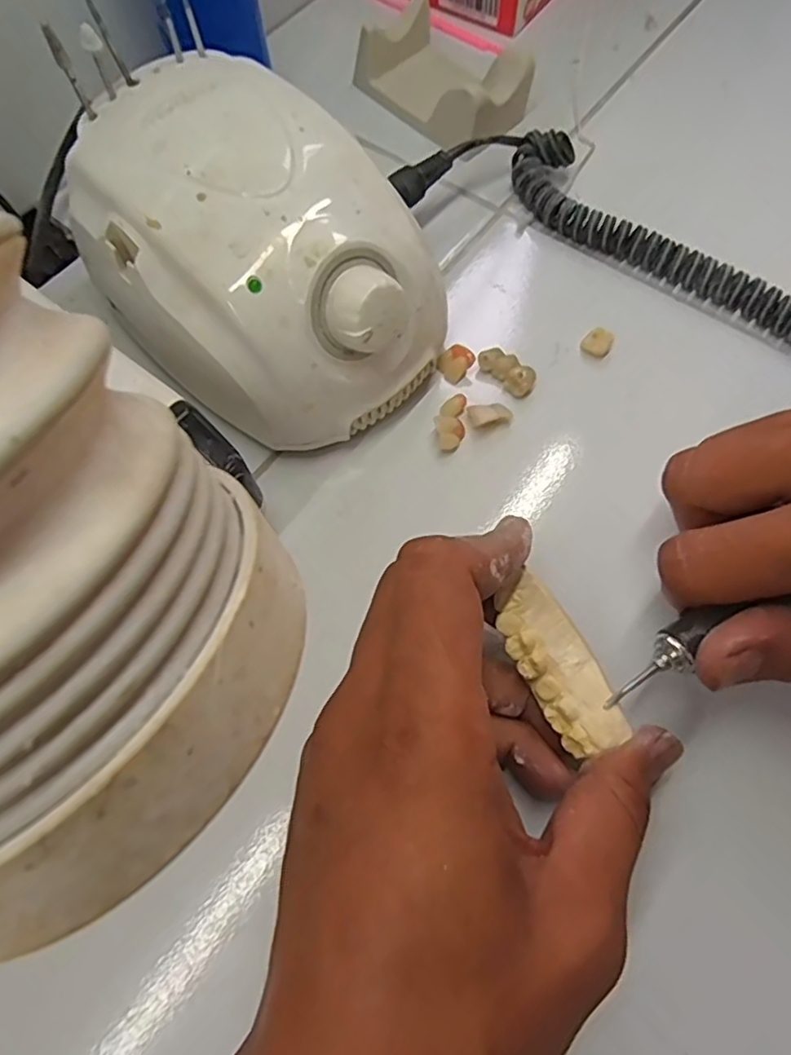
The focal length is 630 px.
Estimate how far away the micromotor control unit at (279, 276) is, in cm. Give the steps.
Edge pixels: (101, 102), (402, 403)
Physical size ≈ 16.5 cm
Apparent size = √((402 − 101)² + (403 − 102)²) = 426 px
Distance from the camera = focal length × physical size ÷ apparent size = 630 × 16.5 ÷ 426 = 24.4 cm
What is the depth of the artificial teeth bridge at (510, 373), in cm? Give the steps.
Edge pixels: (481, 351), (532, 390)
Physical size ≈ 2.8 cm
Apparent size = √((532 − 481)² + (390 − 351)²) = 64 px
Distance from the camera = focal length × physical size ÷ apparent size = 630 × 2.8 ÷ 64 = 27.6 cm
